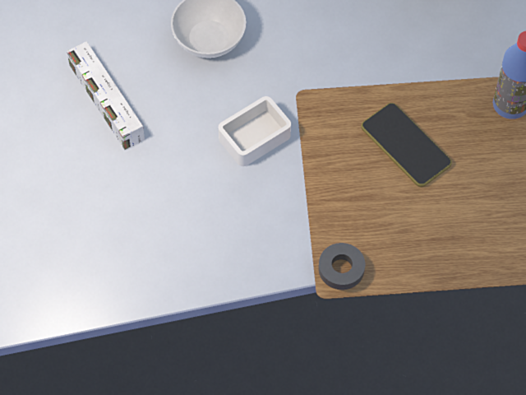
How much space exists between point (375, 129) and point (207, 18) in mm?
346

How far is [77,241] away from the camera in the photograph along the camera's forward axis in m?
2.49

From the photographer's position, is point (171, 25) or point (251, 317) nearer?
point (171, 25)

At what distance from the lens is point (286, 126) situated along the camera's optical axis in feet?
8.35

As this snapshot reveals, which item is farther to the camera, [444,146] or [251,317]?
[251,317]

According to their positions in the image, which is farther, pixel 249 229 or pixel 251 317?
pixel 251 317

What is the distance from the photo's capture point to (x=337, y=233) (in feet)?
8.18

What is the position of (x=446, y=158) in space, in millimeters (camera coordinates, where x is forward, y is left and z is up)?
(2548, -290, 62)

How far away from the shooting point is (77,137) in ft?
8.45

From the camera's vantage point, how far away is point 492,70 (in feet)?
8.65

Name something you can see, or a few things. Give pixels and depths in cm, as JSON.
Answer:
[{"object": "tray", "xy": [254, 131], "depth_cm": 257.8}]

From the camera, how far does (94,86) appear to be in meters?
2.57

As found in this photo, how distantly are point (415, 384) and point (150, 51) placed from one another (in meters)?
1.10

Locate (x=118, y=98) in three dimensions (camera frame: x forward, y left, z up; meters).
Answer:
(2.558, 0.229, 0.157)

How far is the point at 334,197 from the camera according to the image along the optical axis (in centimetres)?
252.4

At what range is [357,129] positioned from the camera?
258.2 centimetres

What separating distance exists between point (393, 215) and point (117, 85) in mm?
499

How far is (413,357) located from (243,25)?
106.7cm
